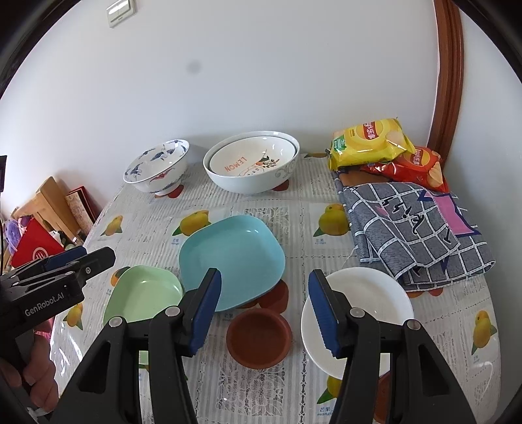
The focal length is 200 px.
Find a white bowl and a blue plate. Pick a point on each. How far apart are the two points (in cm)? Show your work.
White bowl: at (156, 175), depth ~ 36.1 cm
Blue plate: at (240, 246), depth ~ 30.7 cm
Difference in the image plane ~ 22.6 cm
Depth difference = 36.1 - 30.7 = 5.4 cm
Distance = sqrt(difference in the image plane**2 + depth difference**2) = sqrt(22.6**2 + 5.4**2) = 23.2 cm
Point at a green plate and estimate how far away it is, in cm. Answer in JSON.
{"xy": [144, 290], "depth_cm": 26.6}
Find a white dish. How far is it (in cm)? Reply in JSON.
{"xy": [260, 181], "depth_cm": 33.8}
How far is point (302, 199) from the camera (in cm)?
37.1
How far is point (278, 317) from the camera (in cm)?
20.8
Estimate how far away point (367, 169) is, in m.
0.382
